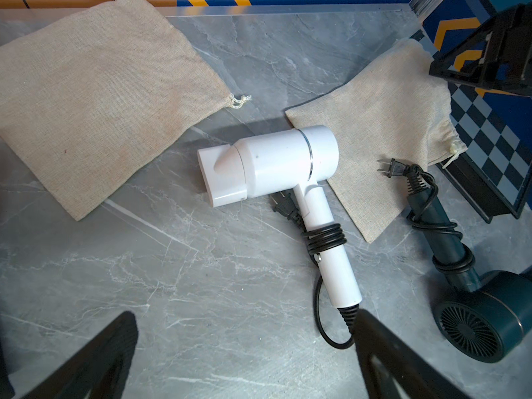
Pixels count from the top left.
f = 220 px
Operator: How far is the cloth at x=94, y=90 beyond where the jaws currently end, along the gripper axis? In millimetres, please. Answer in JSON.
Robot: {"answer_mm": 231}
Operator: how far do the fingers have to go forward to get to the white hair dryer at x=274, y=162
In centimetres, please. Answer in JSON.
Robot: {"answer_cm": 16.5}
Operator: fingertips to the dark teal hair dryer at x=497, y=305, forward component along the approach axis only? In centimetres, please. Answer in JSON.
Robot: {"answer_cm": 11.7}
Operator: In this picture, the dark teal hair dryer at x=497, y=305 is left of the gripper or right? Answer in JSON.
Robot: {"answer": "right"}
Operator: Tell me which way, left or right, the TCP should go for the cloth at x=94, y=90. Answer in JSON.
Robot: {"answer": "left"}
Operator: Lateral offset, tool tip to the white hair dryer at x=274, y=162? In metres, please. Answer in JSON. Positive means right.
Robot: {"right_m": 0.030}
